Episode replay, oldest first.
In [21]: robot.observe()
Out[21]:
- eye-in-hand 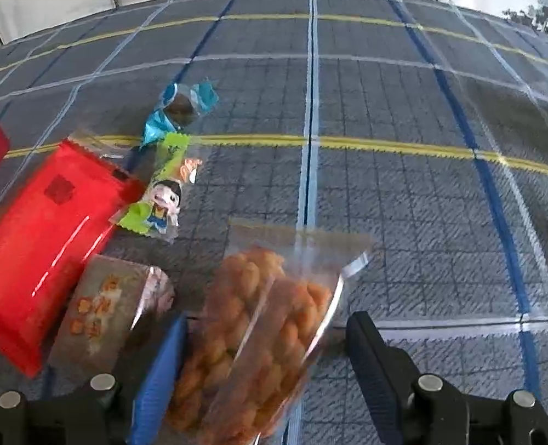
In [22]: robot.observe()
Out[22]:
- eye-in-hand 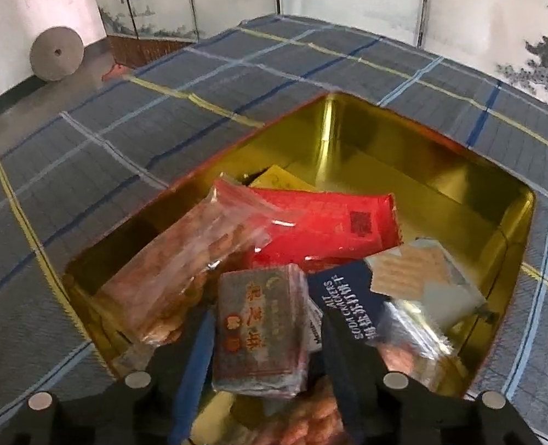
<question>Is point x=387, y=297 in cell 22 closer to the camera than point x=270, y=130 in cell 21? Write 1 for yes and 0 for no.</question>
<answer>1</answer>
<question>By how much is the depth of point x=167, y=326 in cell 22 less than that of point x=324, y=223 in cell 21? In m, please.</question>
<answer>0.027 meters</answer>
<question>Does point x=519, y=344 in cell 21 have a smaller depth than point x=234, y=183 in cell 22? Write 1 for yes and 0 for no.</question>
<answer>1</answer>
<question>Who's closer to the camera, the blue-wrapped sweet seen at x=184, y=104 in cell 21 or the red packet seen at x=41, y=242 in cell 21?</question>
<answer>the red packet</answer>
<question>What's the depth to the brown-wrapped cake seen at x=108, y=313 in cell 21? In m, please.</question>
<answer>0.108 meters</answer>
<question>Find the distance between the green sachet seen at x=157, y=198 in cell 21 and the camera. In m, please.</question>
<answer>0.145 meters</answer>
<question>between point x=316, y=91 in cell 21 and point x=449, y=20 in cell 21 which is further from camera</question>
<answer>point x=449, y=20 in cell 21</answer>
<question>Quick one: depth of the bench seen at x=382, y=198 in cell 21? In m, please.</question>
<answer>0.162 meters</answer>
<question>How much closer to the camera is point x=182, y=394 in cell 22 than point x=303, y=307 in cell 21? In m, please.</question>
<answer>0.029 meters</answer>
